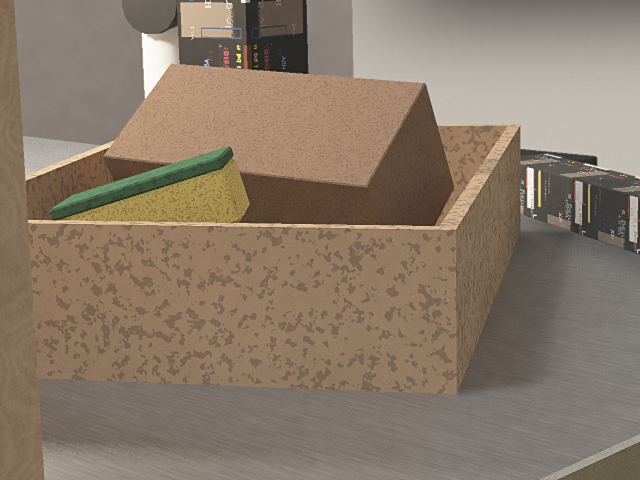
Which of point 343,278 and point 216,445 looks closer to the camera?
point 216,445

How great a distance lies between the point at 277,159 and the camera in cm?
83.0

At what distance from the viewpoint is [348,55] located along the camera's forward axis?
248.78 inches

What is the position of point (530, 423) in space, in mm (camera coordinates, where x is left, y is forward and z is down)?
(-88, 622, 77)

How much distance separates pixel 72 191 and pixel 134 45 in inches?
171.83

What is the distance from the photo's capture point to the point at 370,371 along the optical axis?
0.670m

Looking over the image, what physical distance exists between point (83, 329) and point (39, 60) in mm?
4224

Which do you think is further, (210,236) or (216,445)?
(210,236)

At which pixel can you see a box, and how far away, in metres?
[298,143], 0.835 metres

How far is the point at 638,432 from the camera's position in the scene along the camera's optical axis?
1.992 feet

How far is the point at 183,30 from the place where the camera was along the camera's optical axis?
1129mm

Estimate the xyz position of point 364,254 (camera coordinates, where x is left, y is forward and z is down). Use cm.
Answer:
(-2.0, 66.0, 0.6)

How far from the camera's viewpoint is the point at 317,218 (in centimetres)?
83.2

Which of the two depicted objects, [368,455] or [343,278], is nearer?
[368,455]

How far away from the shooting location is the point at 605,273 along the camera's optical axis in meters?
0.896

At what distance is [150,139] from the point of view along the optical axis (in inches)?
34.41

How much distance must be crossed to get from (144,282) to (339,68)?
5638mm

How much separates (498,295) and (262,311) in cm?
21.4
